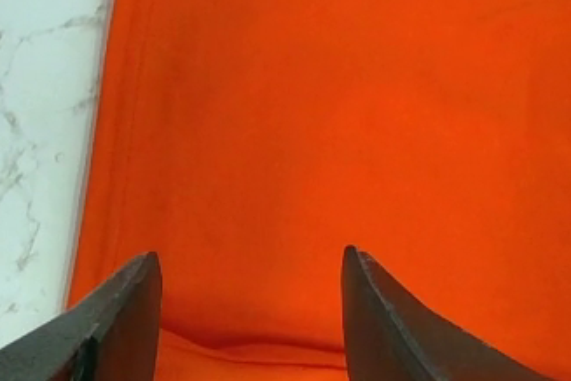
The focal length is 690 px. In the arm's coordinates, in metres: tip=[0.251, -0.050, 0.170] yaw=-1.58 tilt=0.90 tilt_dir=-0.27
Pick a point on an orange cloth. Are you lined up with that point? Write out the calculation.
Orange cloth: at (563, 151)
Where the gripper would land, going straight down: (136, 220)
Gap right in the image ~ 0.232 m
Gap up in the image ~ 0.032 m
Image right, in the arm's axes = (cos(yaw), sin(yaw)) = (cos(-1.58), sin(-1.58)) = (-0.009, -1.000)
Image up, in the arm's axes = (-sin(yaw), cos(yaw)) = (1.000, -0.009)
Move = gap right * image right + gap up * image up = 0.232 * (-0.009, -1.000) + 0.032 * (1.000, -0.009) = (0.030, -0.232) m
Target = tip + move = (0.251, -0.050) + (0.030, -0.232) = (0.281, -0.282) m
Distance to move = sqrt(0.030**2 + (-0.232)**2) = 0.234 m
Lined up (within 0.02 m)? 0.234 >= 0.02, so no
